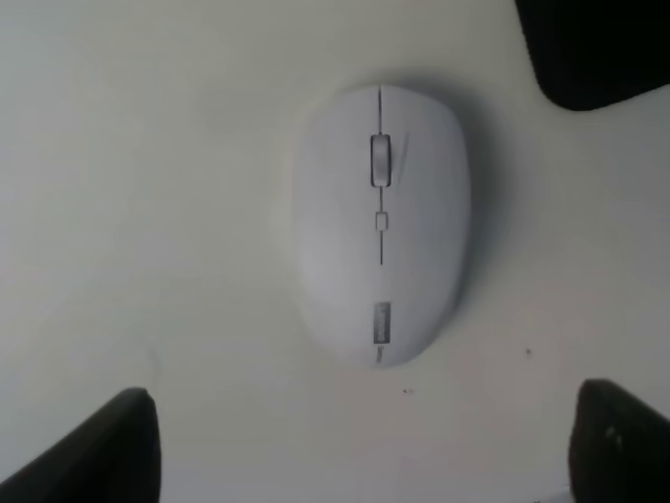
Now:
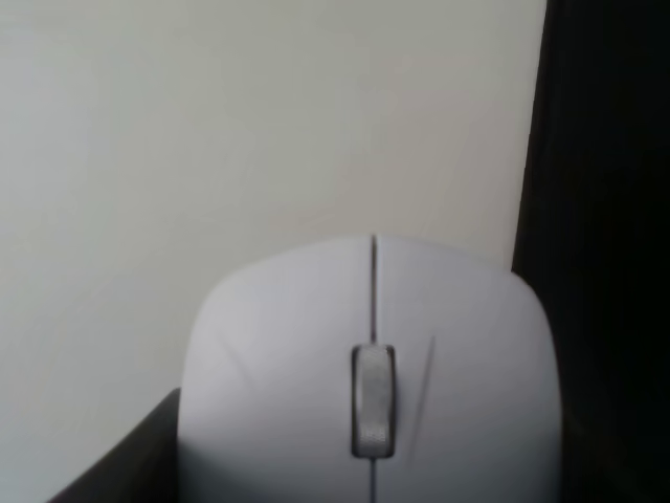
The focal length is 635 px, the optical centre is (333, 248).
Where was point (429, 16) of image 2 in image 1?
out of view
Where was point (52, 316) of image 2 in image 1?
[63, 164]
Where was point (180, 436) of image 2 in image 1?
moved
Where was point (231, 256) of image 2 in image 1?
[200, 22]
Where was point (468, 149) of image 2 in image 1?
out of view
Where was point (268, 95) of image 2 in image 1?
out of view
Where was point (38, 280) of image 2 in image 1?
[31, 132]
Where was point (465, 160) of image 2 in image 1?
out of view
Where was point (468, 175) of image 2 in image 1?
out of view
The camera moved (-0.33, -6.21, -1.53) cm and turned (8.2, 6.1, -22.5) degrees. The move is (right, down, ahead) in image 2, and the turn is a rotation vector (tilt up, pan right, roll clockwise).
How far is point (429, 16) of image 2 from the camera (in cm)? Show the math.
In image 1: out of view, so can't triangulate
Depth by eye ≈ 20.5 cm
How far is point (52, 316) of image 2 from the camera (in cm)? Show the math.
In image 1: (63, 164)
Lens distortion: small
Without the rotation = (63, 164) rotated by (-8.2, -6.1, 22.5) degrees = (25, 139)
Disparity in y = 139 - 316 = -177 px
Pixels from centre = 139 - 248 = -109 px
Depth = (focal length · move down - pixels from centre · move ahead) / disparity = (635 · (-6.21) - (-109) · (-1.53)) / (-177) = (-3943.35 - 166.77) / (-177) = -4110.12 / (-177) = 23.2 cm
